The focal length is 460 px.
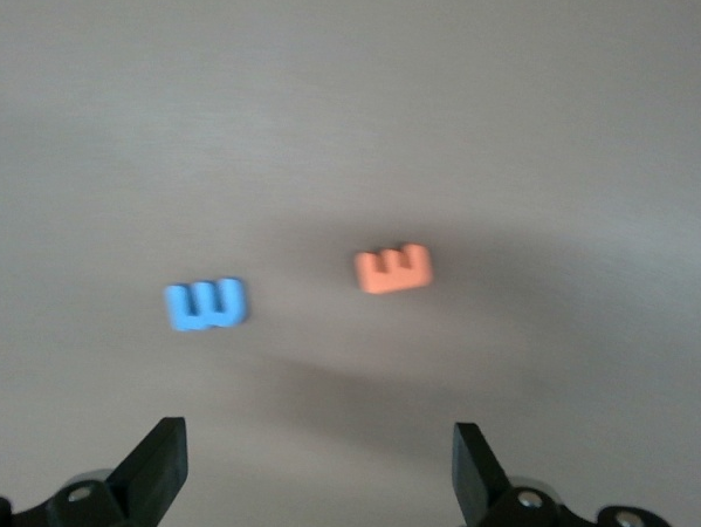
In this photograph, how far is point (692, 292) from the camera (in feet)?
0.741

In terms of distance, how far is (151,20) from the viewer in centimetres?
22.0

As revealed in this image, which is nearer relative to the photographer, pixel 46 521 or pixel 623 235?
pixel 46 521

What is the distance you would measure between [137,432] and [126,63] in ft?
0.635

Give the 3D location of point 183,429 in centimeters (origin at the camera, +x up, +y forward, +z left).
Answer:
(-5.4, 14.7, 5.5)

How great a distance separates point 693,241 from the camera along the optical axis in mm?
223

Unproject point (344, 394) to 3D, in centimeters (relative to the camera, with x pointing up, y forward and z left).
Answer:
(-6.9, 24.0, 0.3)

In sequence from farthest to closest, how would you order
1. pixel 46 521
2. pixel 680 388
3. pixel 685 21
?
pixel 680 388 > pixel 685 21 > pixel 46 521

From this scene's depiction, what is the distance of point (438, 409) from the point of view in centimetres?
23.9

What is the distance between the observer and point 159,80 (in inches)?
8.79

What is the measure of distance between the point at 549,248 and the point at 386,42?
128mm

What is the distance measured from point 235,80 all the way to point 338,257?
0.100 meters

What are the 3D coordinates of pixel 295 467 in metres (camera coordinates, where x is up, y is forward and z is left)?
(-0.112, 0.246, 0.030)

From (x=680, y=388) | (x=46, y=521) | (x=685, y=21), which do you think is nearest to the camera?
(x=46, y=521)

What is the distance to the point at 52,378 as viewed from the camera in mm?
245

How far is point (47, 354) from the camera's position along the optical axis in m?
0.243

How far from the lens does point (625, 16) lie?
0.211 metres

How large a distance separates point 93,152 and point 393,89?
15.4 centimetres

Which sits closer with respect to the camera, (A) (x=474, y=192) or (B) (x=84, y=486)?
(B) (x=84, y=486)

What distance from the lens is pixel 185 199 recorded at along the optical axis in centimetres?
23.0

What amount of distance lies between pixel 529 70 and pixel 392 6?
0.072 metres

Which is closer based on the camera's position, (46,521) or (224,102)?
(46,521)

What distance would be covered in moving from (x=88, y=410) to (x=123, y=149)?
143 mm
